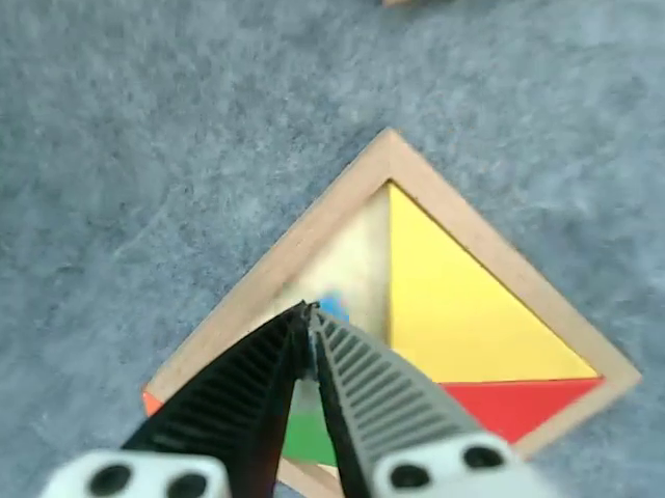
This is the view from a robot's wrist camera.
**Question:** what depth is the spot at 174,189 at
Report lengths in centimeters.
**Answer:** 14.6 centimeters

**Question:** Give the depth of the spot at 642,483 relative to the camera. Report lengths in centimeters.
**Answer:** 18.3 centimeters

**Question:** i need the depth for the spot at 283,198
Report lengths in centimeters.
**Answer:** 14.5 centimeters

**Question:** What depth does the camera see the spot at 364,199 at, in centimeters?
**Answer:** 13.8 centimeters

